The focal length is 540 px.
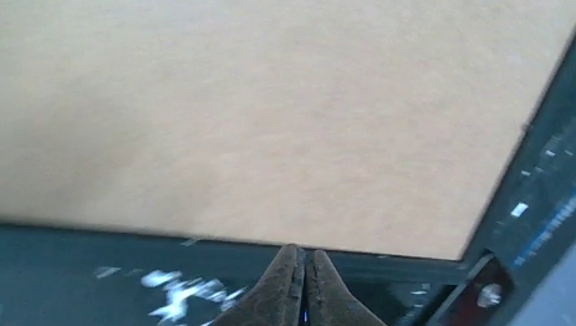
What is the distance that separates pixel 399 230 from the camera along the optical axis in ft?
0.99

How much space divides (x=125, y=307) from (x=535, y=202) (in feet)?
0.94

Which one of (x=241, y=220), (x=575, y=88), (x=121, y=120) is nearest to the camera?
(x=121, y=120)

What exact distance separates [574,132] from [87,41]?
321 mm

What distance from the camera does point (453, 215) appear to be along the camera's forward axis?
0.32 metres

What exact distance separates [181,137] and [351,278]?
0.456ft

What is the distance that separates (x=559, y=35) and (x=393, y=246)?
0.15 m

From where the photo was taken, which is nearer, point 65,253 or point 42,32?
point 42,32

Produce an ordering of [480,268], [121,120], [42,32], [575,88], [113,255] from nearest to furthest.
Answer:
[42,32], [121,120], [113,255], [575,88], [480,268]

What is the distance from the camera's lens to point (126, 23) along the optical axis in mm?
183

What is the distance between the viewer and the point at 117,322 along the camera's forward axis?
23.2 cm

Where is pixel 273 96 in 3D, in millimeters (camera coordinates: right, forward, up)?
(-6, 223, 27)

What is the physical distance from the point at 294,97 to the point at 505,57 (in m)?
0.13

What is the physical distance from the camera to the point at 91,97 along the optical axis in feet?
0.61

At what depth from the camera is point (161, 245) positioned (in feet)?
0.74

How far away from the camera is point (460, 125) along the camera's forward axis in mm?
286

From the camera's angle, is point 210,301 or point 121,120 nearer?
point 121,120

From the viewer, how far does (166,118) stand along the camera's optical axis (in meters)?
0.20

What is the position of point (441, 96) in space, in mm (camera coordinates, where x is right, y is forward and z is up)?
(77, 269, 33)

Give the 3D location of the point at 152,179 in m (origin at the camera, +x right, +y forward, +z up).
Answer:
(-0.052, 0.212, -0.007)

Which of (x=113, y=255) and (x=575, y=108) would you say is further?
(x=575, y=108)

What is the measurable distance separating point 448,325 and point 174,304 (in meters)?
0.23

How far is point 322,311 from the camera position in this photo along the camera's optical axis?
9.5cm
